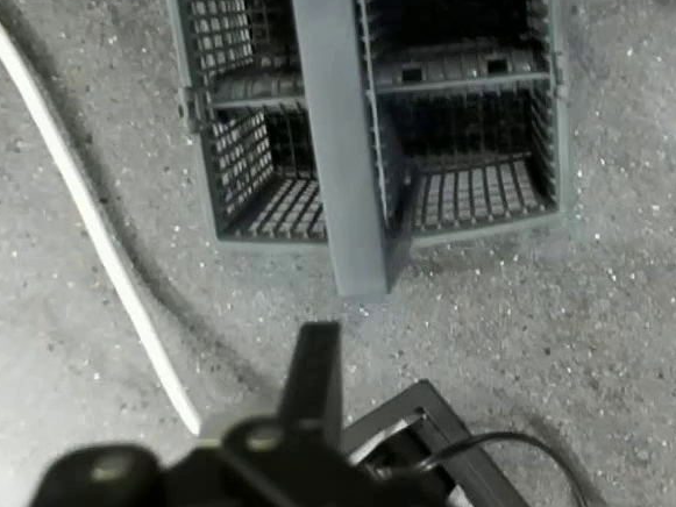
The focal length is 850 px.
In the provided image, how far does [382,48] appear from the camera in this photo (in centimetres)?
44.9

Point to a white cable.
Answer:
(41,105)

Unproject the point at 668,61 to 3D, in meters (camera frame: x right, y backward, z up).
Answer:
(0.172, -0.432, 0.100)

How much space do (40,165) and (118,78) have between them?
70 mm

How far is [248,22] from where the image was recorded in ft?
1.442

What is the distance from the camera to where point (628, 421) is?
0.488m

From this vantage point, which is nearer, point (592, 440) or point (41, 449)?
point (592, 440)

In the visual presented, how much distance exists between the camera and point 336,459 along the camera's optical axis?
111 millimetres

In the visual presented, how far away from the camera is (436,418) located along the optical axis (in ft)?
1.643

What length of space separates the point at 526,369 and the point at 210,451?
0.390 meters

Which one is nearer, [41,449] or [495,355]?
[495,355]

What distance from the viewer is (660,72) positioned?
1.426 feet

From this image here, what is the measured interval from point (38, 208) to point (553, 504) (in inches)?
13.81

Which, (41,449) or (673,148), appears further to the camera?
(41,449)

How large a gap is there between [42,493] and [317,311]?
390mm

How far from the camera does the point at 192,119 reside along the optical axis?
351 millimetres

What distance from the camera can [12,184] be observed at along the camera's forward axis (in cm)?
50.6

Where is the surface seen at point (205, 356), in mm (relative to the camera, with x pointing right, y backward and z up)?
(-78, -513, -61)
